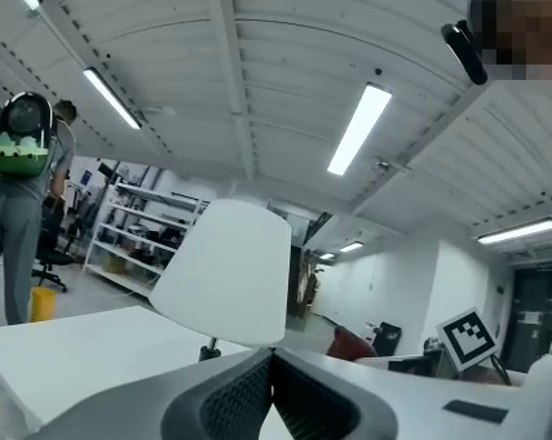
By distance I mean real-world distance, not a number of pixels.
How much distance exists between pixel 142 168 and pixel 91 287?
18.214 ft

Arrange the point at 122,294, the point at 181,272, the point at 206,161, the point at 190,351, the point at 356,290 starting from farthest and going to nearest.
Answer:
the point at 356,290 > the point at 206,161 > the point at 122,294 > the point at 190,351 > the point at 181,272

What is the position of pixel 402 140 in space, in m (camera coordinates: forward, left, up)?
(1.959, -1.401, 0.939)

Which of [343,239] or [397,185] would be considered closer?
[397,185]

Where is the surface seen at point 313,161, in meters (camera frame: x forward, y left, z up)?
(2.949, -0.565, 0.890)

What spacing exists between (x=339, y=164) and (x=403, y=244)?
2.44 metres

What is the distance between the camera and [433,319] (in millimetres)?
2166

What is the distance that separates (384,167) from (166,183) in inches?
253.05

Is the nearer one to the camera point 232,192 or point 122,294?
point 122,294

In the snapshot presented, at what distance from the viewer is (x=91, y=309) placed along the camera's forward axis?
5.223 feet

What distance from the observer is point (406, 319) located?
8.258 feet

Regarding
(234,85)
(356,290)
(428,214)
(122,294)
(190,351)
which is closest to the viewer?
(190,351)

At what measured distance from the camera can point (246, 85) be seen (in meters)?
2.01

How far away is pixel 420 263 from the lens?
2763 mm

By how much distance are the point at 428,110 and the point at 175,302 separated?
7.667 feet

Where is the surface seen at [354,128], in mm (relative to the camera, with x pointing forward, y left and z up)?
(1626, -685, 821)

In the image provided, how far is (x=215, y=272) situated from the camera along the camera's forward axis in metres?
0.22

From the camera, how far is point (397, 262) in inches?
133.77

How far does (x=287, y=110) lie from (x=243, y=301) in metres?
2.43

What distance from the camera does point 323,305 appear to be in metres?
5.29

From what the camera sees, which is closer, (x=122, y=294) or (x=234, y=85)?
(x=234, y=85)

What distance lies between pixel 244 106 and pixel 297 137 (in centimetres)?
78.6

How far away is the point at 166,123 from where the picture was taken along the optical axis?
2921 millimetres
